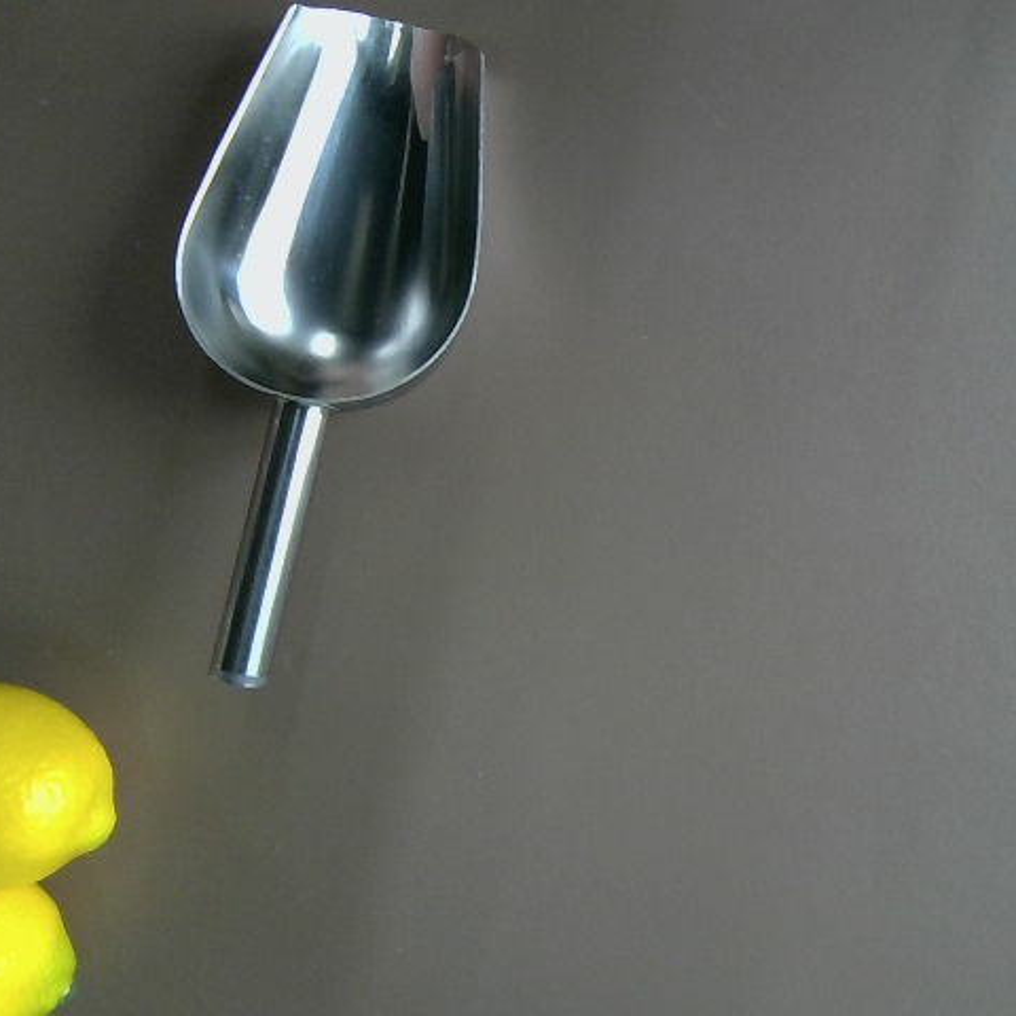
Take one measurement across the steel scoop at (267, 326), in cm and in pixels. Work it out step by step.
True size ≈ 8.0 cm
Edge pixels: (178, 286), (402, 386)
Apparent size = √((402 − 178)² + (386 − 286)²) = 245 px
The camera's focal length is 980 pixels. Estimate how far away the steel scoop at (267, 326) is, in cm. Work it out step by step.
Distance = focal length × true size ÷ apparent size = 980 × 8.0 ÷ 245 = 32.0 cm
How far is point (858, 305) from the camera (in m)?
0.377
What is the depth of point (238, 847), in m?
0.381
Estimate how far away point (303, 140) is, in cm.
34.6
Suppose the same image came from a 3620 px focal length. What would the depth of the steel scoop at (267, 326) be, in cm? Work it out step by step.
Distance = focal length × true size ÷ apparent size = 3620 × 8.0 ÷ 245 = 118.2 cm
